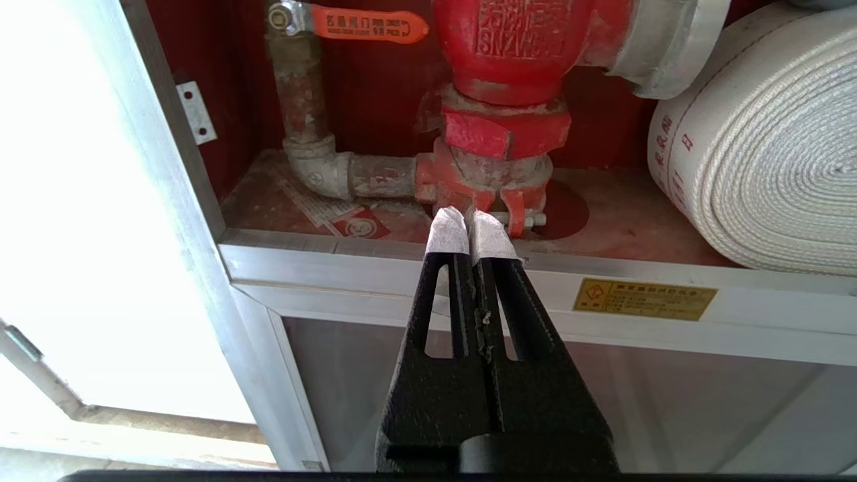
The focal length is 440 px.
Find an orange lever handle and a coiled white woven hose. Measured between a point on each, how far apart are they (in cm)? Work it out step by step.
Orange lever handle: at (343, 24), depth ≈ 26.3 cm
Coiled white woven hose: at (754, 134), depth ≈ 27.1 cm
Offset in the image plane ≈ 26.6 cm
Depth offset = 27.1 − 26.3 = 0.8 cm
Total distance = √(offset in the image plane² + depth offset²) = √(26.6² + 0.8²) = 26.6 cm
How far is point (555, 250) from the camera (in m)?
0.34
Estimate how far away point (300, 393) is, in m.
0.46
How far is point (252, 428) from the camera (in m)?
1.02
